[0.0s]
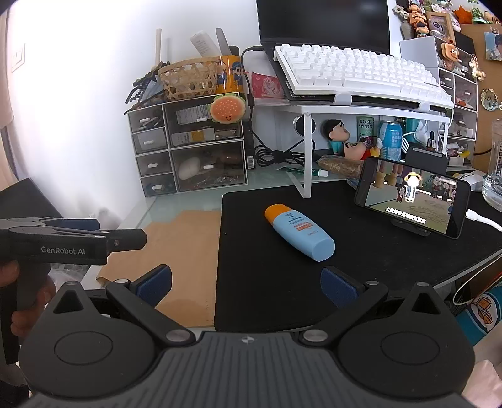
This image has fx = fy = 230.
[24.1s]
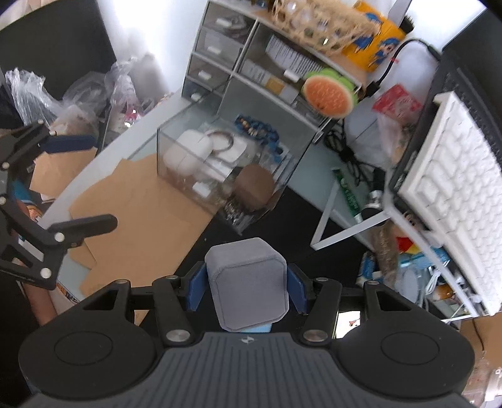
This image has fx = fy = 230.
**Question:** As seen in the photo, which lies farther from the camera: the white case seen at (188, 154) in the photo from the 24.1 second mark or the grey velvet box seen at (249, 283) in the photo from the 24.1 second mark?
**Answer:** white case

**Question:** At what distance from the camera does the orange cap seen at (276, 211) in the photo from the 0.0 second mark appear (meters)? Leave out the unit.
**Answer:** 0.30

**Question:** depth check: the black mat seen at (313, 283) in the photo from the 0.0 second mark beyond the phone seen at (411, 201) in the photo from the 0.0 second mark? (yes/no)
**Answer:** no

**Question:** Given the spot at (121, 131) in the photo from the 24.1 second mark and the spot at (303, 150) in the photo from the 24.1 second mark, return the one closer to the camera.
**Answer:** spot at (303, 150) in the photo from the 24.1 second mark

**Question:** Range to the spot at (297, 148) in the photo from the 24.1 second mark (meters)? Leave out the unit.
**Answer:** 0.34

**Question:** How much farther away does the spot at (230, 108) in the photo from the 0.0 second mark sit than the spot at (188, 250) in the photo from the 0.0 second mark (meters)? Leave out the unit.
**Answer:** 0.09

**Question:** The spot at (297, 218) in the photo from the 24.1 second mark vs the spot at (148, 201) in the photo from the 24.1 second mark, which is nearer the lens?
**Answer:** spot at (148, 201) in the photo from the 24.1 second mark

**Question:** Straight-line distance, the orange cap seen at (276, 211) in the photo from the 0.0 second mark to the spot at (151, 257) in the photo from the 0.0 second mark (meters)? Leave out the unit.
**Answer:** 0.17

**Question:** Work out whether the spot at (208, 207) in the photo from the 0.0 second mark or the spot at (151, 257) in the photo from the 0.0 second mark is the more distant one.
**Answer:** spot at (208, 207) in the photo from the 0.0 second mark

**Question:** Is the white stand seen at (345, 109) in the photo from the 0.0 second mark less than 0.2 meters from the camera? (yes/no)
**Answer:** no

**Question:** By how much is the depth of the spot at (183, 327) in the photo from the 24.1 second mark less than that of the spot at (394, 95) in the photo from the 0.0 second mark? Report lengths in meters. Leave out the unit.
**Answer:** 0.23

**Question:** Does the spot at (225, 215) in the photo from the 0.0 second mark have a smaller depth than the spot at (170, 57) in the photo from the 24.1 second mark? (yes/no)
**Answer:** yes

